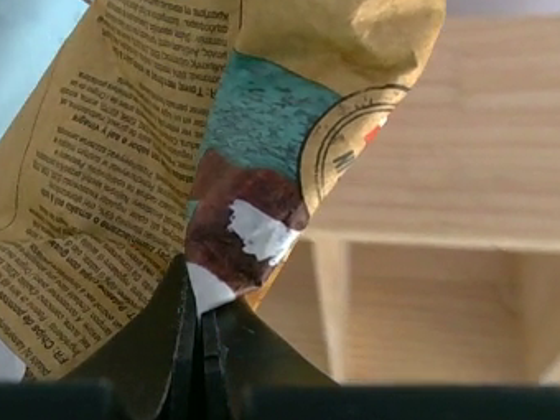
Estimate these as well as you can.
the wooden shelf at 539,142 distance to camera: 46.0 cm
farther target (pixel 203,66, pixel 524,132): Pixel 524,132
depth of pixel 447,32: 51.8 cm
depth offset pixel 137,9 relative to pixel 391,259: -68.1 cm
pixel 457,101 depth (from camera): 48.3 cm
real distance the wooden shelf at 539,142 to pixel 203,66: 37.3 cm
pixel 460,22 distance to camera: 52.2 cm
